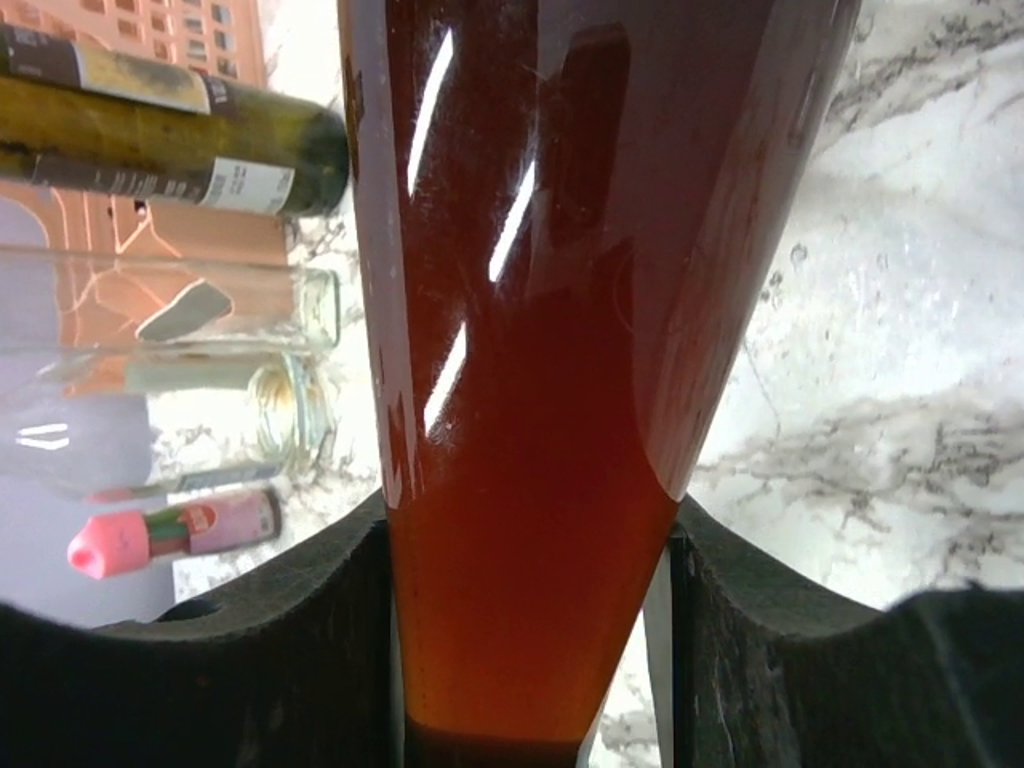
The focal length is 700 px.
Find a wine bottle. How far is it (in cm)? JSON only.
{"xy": [31, 108], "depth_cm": 32.4}
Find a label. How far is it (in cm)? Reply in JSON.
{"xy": [36, 56], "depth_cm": 32.2}
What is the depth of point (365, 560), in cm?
9.4
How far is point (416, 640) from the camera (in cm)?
9.8
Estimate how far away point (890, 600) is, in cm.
22.3
